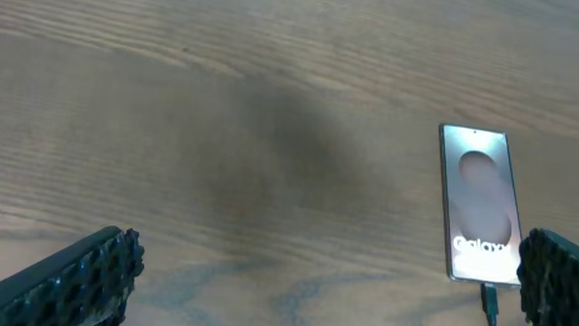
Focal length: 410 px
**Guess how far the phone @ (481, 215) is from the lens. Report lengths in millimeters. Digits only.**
403

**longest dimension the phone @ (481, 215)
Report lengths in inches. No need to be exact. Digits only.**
6

